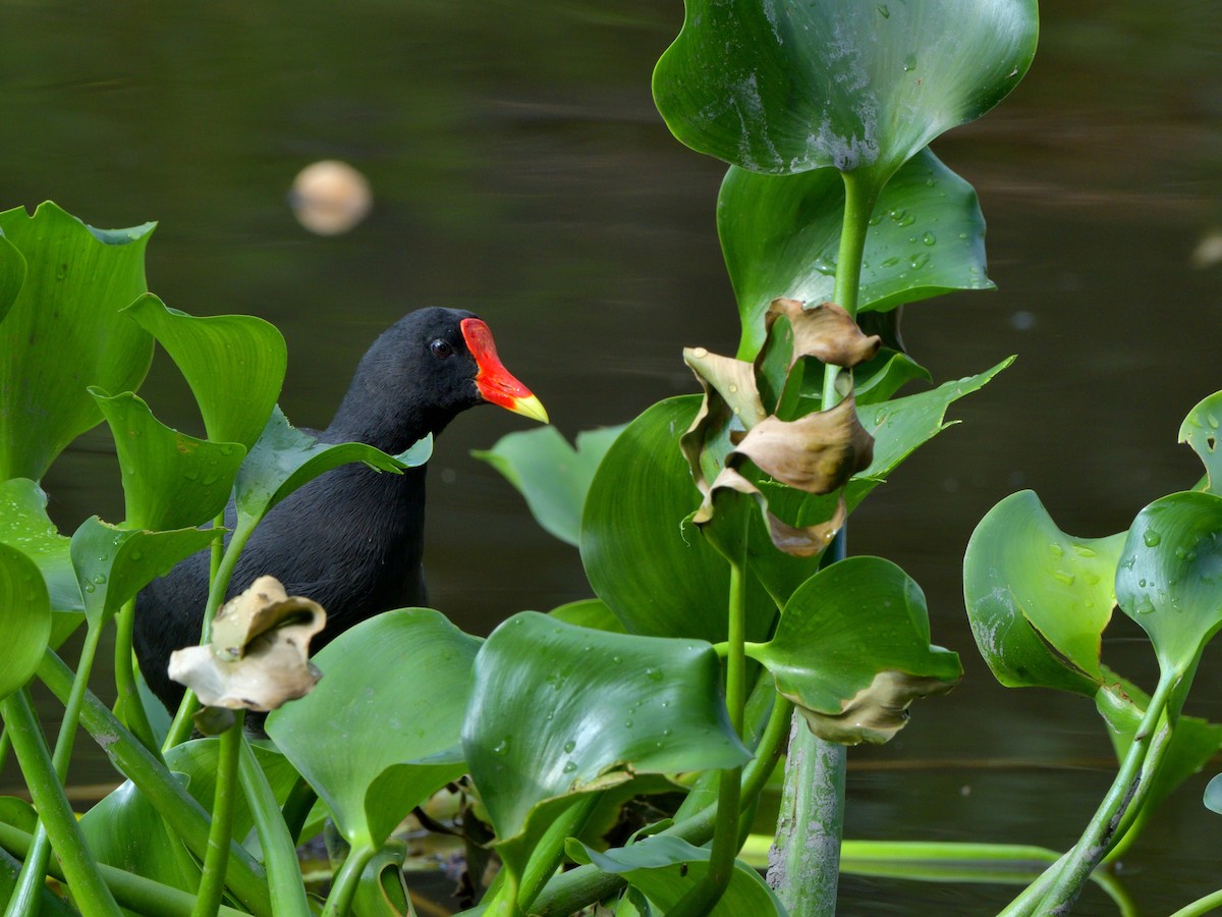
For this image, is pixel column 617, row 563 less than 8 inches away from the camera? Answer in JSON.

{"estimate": false}

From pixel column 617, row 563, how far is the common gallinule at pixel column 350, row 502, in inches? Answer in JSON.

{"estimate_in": 8.9}

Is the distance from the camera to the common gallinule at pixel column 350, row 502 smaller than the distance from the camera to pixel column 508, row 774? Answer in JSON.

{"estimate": false}

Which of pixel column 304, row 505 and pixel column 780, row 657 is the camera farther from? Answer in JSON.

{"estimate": "pixel column 304, row 505"}

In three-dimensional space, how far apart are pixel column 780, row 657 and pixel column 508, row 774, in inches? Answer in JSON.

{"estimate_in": 2.4}

